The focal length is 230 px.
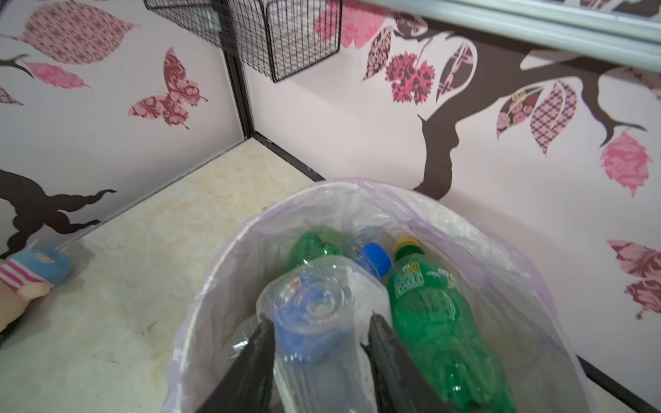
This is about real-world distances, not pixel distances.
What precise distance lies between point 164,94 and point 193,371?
24.53 inches

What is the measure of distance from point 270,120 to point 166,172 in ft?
1.080

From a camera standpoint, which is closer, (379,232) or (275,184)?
(379,232)

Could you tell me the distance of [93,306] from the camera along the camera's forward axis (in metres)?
0.437

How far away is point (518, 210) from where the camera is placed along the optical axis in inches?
15.31

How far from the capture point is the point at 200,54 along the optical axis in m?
0.581

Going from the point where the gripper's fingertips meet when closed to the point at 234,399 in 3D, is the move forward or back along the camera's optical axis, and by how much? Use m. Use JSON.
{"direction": "back", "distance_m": 0.035}

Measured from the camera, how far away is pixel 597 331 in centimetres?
40.4

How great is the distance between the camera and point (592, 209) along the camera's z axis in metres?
0.326

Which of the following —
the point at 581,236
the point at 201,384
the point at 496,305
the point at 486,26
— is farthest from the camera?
the point at 581,236

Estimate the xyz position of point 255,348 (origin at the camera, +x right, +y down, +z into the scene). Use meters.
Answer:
(-0.022, 0.046, 0.077)

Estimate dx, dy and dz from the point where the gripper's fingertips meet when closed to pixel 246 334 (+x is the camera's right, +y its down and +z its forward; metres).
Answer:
(-0.066, 0.058, 0.104)

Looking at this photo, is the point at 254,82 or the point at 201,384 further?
the point at 254,82

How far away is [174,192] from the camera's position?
613mm

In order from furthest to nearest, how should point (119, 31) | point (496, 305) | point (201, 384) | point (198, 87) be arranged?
point (198, 87), point (119, 31), point (496, 305), point (201, 384)

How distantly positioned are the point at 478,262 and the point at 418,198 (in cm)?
7.8

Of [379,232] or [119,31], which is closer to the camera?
[379,232]

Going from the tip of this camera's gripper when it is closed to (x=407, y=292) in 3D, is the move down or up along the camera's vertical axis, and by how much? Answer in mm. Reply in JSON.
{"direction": "down", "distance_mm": 25}

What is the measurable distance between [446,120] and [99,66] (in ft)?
2.175

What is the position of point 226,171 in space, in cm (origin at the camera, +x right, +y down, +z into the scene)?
(-27.7, -7.3, 66.6)

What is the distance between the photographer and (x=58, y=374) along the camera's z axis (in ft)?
1.226

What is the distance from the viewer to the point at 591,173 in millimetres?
306

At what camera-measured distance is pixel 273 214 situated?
0.724 feet

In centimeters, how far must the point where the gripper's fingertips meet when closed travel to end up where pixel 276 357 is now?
8.3

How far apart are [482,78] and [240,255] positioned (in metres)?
0.379

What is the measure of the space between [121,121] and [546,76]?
776mm

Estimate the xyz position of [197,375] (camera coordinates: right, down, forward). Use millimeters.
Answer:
(-78, 102, 144)
